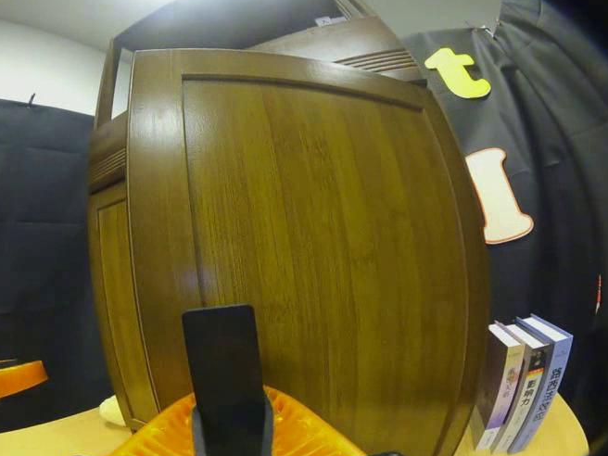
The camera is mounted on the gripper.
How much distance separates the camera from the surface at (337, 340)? Approximately 94 mm.
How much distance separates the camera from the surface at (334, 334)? Approximately 94 mm.
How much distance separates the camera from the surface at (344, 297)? Approximately 97 mm.
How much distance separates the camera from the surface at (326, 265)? Approximately 96 mm.
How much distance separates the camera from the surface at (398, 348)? Approximately 103 mm.
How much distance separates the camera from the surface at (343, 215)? Approximately 101 mm.
